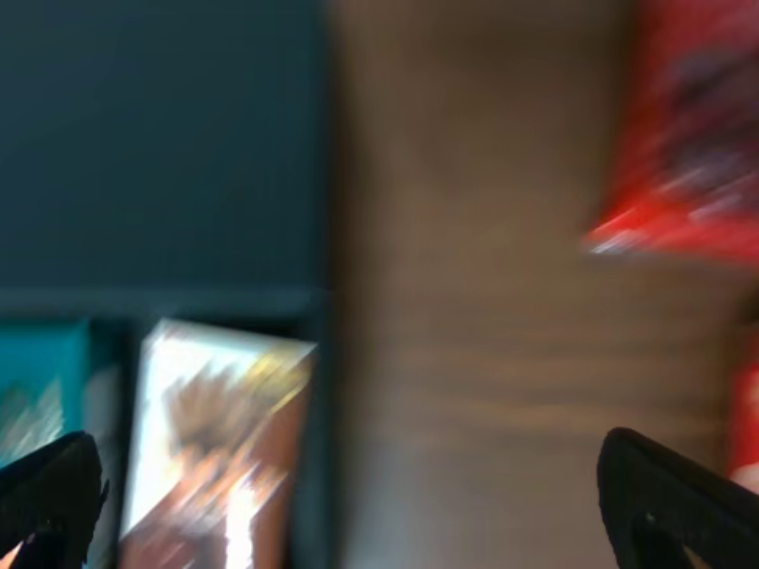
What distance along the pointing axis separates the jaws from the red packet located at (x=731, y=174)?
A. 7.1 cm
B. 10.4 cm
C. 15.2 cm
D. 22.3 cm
C.
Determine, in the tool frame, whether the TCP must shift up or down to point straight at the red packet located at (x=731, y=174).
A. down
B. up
B.
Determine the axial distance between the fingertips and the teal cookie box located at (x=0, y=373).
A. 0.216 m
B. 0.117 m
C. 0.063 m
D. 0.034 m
B.
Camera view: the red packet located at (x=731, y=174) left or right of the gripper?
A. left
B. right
B.
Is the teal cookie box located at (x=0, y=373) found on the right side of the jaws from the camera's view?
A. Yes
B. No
B.
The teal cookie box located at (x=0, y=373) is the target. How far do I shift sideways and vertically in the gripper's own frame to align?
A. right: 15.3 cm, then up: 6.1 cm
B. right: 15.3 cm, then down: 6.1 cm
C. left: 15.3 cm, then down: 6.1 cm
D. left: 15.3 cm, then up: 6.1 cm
C.
